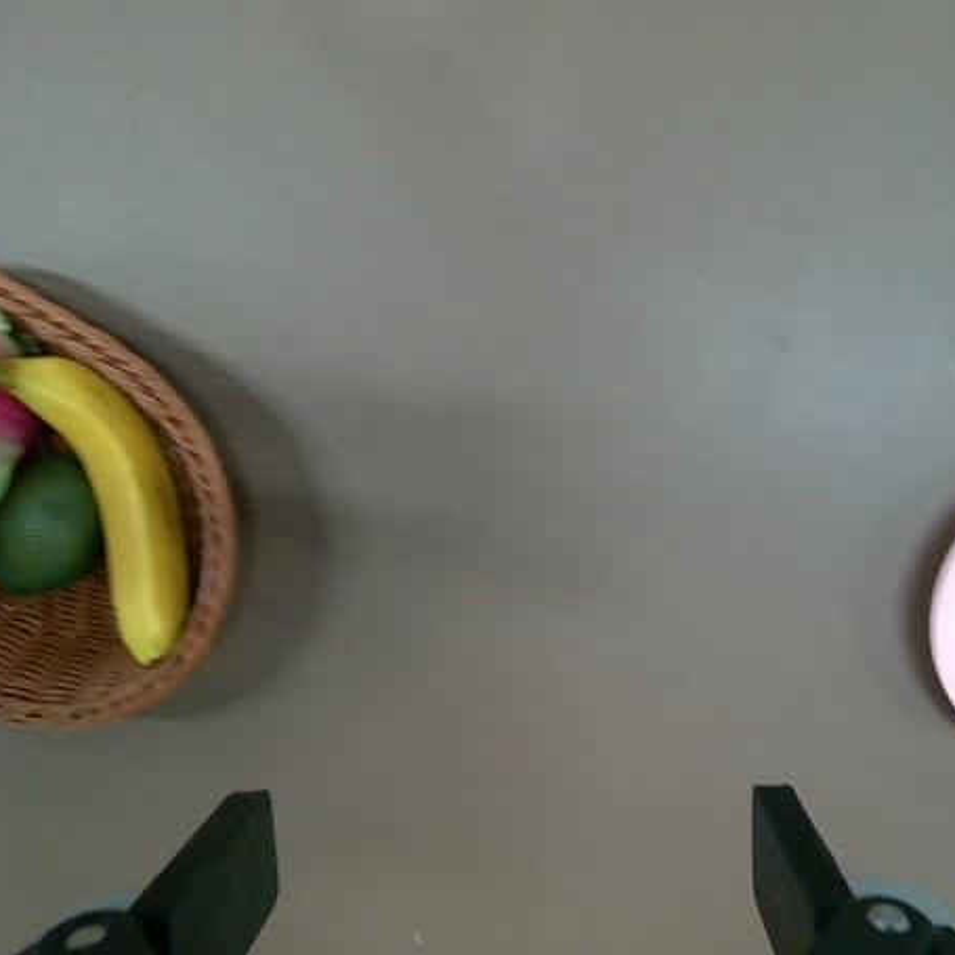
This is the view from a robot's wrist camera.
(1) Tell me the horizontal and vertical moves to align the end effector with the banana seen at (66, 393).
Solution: 268 millimeters left, 89 millimeters up
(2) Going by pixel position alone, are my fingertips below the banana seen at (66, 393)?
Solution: yes
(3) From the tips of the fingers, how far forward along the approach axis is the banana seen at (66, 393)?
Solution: 304 millimeters
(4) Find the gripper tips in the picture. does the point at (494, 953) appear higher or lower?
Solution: lower
